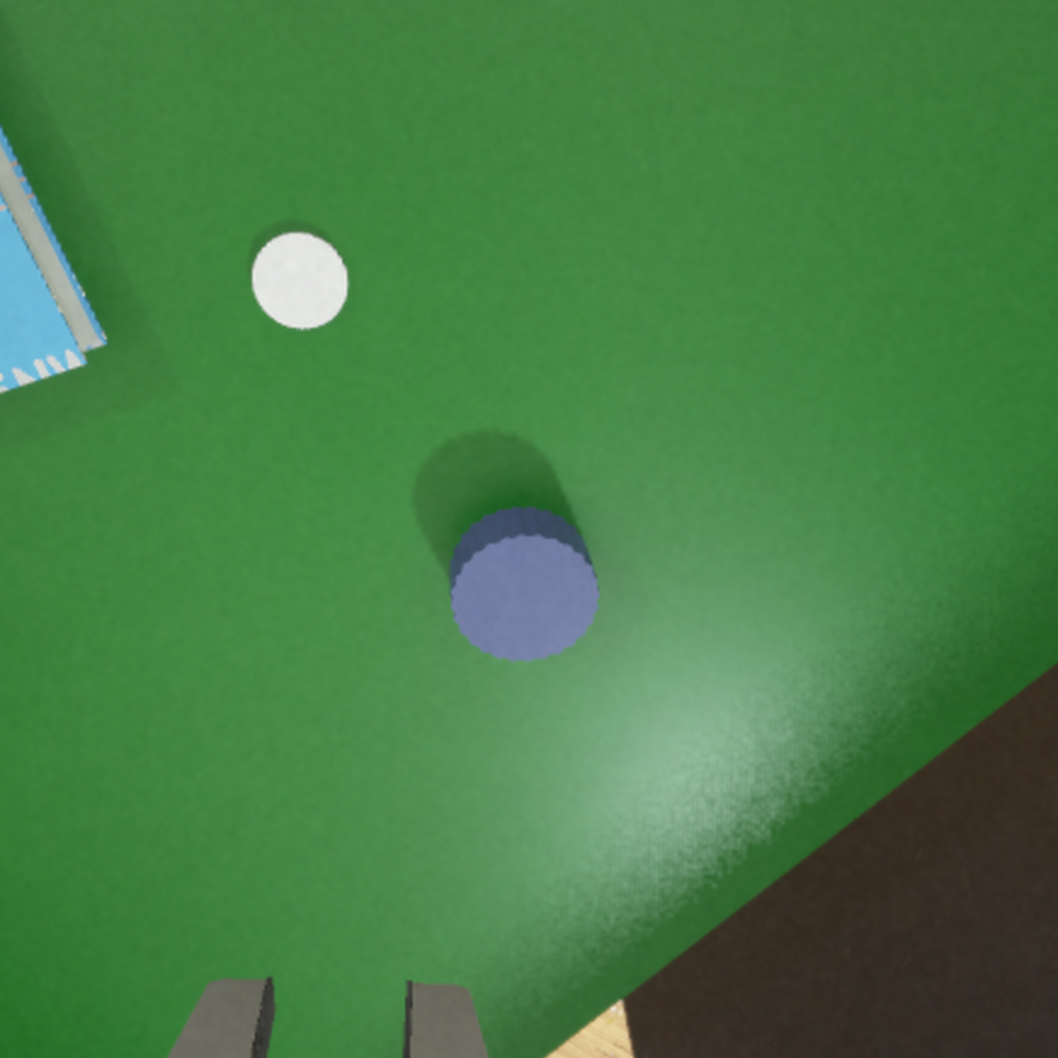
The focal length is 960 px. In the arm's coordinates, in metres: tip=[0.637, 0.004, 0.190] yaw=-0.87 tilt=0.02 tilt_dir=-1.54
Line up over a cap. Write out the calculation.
Cap: at (522, 583)
Where the gripper would land: (387, 497)
Gap right in the picture ≈ 0.036 m
Gap up in the picture ≈ -0.016 m
Picture right, in the arm's axes = (cos(yaw), sin(yaw)) = (cos(-0.87), sin(-0.87)) = (0.645, -0.764)
Picture up, in the arm's axes = (-sin(yaw), cos(yaw)) = (0.764, 0.645)
Move = gap right × picture right + gap up × picture up = 0.036 × (0.645, -0.764) + (-0.016) × (0.764, 0.645) = (0.011, -0.038) m
New position = tip + move = (0.637, 0.004) + (0.011, -0.038) = (0.648, -0.034) m
Distance to move = √(0.011² + (-0.038)²) = 0.040 m
Already lined up (within 0.02 m)? 0.040 ≥ 0.02, so no
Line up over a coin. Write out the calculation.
Coin: at (299, 280)
Where the gripper would land: (387, 497)
Gap right in the picture ≈ -0.021 m
Gap up in the picture ≈ 0.057 m
Picture right, in the arm's axes = (cos(yaw), sin(yaw)) = (cos(-0.87), sin(-0.87)) = (0.645, -0.764)
Picture up, in the arm's axes = (-sin(yaw), cos(yaw)) = (0.764, 0.645)
Move = gap right × picture right + gap up × picture up = -0.021 × (0.645, -0.764) + 0.057 × (0.764, 0.645) = (0.030, 0.053) m
New position = tip + move = (0.637, 0.004) + (0.030, 0.053) = (0.667, 0.057) m
Distance to move = √(0.030² + 0.053²) = 0.061 m
Already lined up (within 0.02 m)? 0.061 ≥ 0.02, so no
